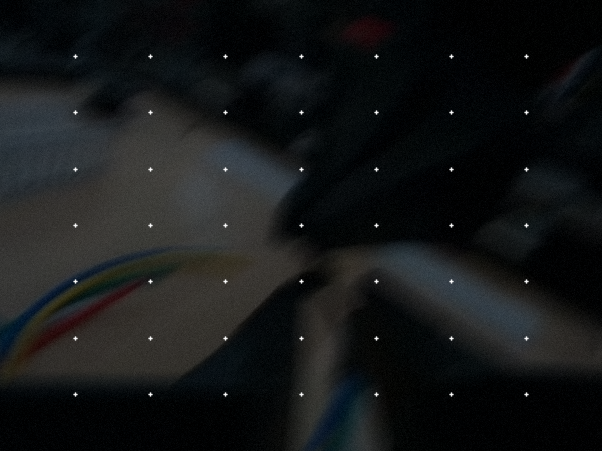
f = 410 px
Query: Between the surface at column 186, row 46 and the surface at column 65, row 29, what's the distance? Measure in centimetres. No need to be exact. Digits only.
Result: 102
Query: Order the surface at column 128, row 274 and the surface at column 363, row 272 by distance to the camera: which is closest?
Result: surface at column 128, row 274
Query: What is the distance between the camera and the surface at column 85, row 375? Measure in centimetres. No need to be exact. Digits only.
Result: 19
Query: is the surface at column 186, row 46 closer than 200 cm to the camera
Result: no
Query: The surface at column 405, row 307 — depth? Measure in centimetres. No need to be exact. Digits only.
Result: 8
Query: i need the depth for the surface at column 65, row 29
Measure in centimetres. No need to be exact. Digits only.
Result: 324
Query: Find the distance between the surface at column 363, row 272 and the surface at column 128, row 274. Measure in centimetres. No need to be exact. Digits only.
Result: 21
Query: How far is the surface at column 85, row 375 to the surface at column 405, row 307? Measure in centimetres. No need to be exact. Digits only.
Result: 17
